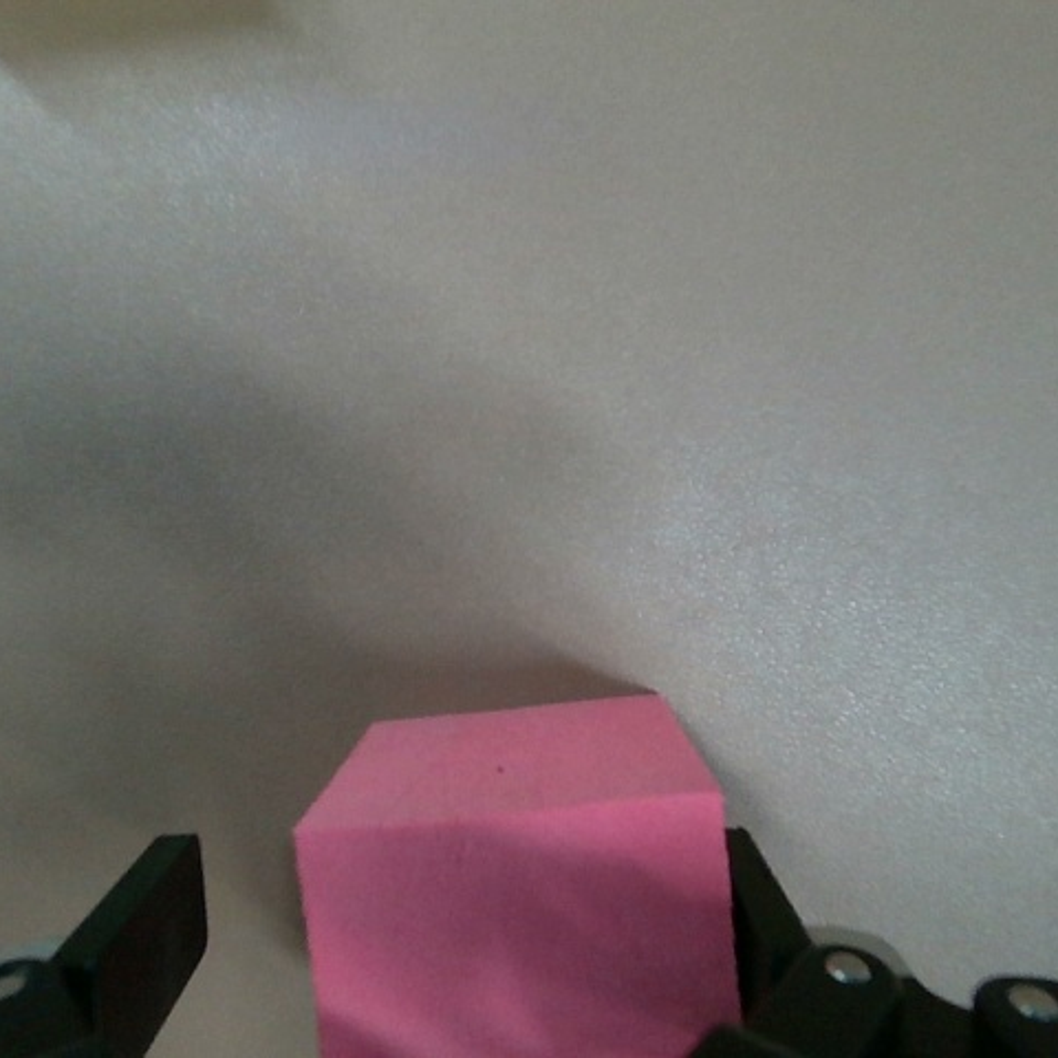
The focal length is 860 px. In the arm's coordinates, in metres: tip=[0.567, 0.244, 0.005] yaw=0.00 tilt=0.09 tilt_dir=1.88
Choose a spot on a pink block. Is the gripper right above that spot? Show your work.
Pink block: pixel (514, 871)
Spot straight below the gripper: (455, 843)
Gap right in the image ≈ 0.012 m
Gap up in the image ≈ 0.015 m, ignoring height (the point only appears below the landing spot because of the viewpoint)
Image right, in the arm's axes = (cos(yaw), sin(yaw)) = (cos(0.00), sin(0.00)) = (1.000, 0.000)
Image up, in the arm's axes = (-sin(yaw), cos(yaw)) = (0.000, 1.000)
Move = gap right × image right + gap up × image up = 0.012 × (1.000, 0.000) + 0.015 × (0.000, 1.000) = (0.012, 0.015) m
Target = tip + move = (0.567, 0.244) + (0.012, 0.015) = (0.579, 0.259) m
Distance to move = √(0.012² + 0.015²) = 0.019 m
Lined up (within 0.02 m)? 0.019 < 0.02, so yes
